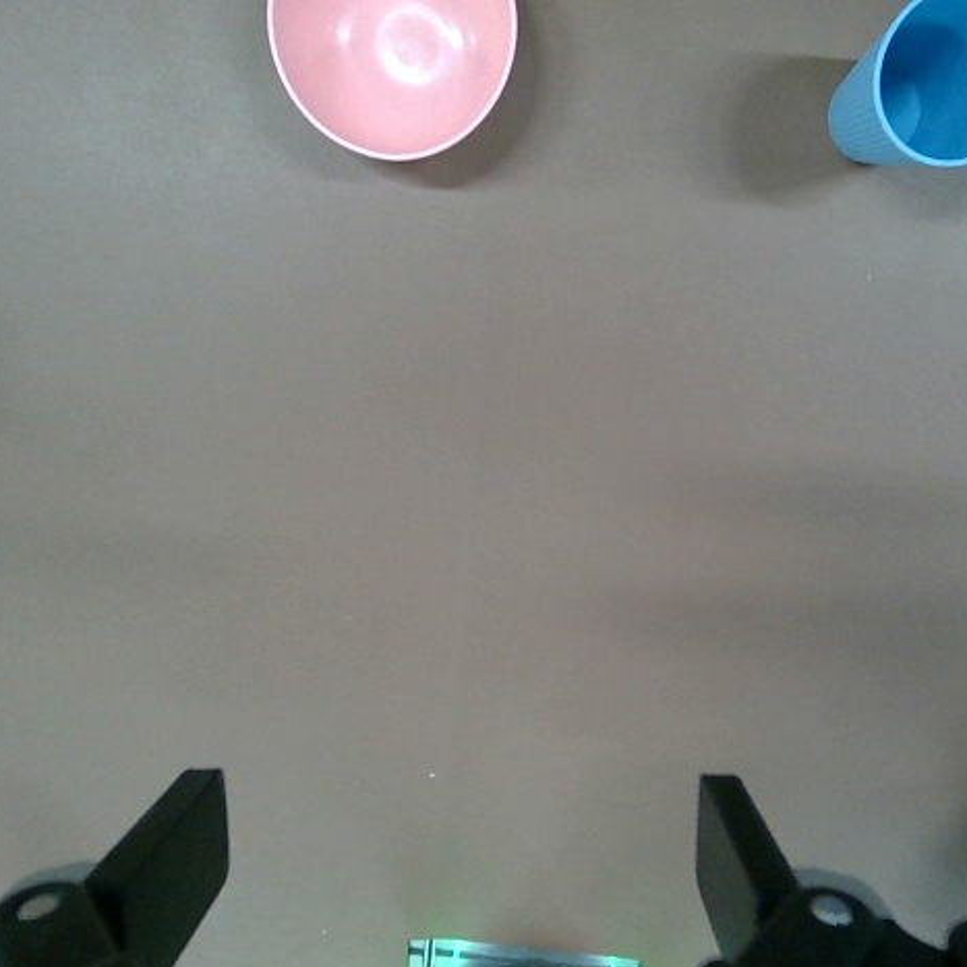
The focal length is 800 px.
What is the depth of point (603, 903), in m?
0.650
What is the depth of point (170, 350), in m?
0.532
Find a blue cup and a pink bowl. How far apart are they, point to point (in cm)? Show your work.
Blue cup: pixel (947, 83), depth ~ 44.7 cm
Pink bowl: pixel (396, 77), depth ~ 47.2 cm
Offset in the image plane ~ 31.4 cm
Depth offset = 47.2 - 44.7 = 2.5 cm
Distance = sqrt(offset in the image plane**2 + depth offset**2) = sqrt(31.4**2 + 2.5**2) = 31.5 cm
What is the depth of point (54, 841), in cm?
64.8
